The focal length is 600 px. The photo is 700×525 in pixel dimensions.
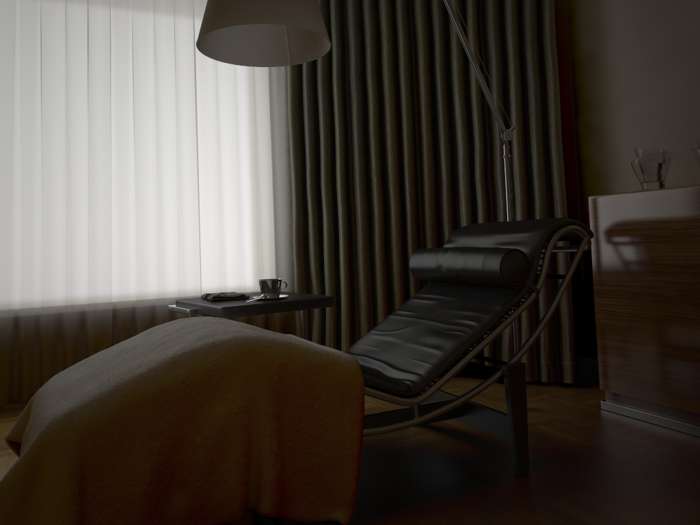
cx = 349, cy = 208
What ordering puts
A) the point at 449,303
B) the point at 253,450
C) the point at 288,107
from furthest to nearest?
the point at 288,107 → the point at 449,303 → the point at 253,450

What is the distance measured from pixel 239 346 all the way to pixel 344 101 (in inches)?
84.3

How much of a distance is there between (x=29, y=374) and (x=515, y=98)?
2.77 m

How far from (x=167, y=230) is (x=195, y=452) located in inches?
77.9

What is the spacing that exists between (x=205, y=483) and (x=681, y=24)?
8.61 feet

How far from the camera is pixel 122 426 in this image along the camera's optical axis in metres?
1.38

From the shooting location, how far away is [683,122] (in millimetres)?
2656

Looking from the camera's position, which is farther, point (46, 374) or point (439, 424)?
point (46, 374)

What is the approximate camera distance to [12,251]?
2935 millimetres

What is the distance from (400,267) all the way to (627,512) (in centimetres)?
180

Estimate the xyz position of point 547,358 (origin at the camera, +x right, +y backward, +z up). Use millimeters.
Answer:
(961, -2943, -733)

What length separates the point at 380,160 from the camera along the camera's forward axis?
3323 mm

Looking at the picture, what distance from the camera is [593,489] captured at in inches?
68.7

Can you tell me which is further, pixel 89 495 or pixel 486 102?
pixel 486 102

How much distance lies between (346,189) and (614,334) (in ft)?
5.10

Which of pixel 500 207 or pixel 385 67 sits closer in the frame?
pixel 500 207

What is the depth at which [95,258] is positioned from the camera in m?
3.07

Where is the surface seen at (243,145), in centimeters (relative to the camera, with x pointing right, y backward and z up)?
(-61, -348, 36)

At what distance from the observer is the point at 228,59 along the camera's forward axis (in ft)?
7.23

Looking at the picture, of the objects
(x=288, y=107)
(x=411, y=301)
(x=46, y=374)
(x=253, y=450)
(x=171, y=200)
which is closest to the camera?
(x=253, y=450)

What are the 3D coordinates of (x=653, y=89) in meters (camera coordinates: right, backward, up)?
(1.40, -2.79, 0.55)

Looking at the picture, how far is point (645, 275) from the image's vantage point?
2330 millimetres

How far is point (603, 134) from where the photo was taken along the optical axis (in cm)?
304
